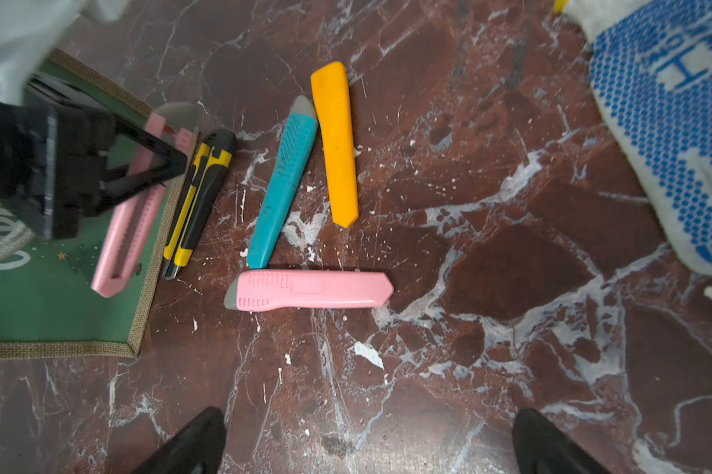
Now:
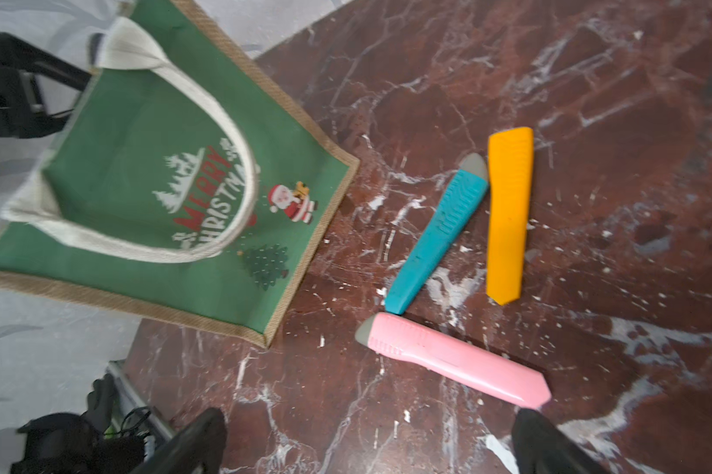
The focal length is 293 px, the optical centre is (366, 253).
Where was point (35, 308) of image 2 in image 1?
out of view
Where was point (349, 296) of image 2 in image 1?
[214, 269]
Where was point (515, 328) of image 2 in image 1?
[360, 244]
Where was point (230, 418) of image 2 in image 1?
[109, 449]
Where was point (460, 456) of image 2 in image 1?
[337, 372]
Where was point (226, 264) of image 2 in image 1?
[44, 272]
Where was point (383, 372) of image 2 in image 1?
[259, 329]
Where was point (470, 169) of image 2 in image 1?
[299, 111]
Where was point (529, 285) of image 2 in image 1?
[365, 203]
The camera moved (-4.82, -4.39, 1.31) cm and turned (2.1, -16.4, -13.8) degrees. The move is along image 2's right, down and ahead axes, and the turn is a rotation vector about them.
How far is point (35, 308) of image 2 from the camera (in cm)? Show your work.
Match in image 1: out of view, so can't triangulate
Depth ≈ 56.0 cm
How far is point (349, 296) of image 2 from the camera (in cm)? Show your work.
Match in image 1: (214, 269)
Lens distortion: small
With the camera's turn undone = (214, 269) rotated by (-2.1, 16.4, 13.8) degrees = (307, 254)
Parallax in x = 307 - 349 = -42 px
Pixels from centre = 307 - 366 = -59 px
Depth = (focal length × move right - pixels from centre × move ahead) / parallax = (293 × (-4.82) - (-59) × 1.31) / (-42) = (-1412.26 - (-77.29)) / (-42) = -1334.97 / (-42) = 31.8 cm
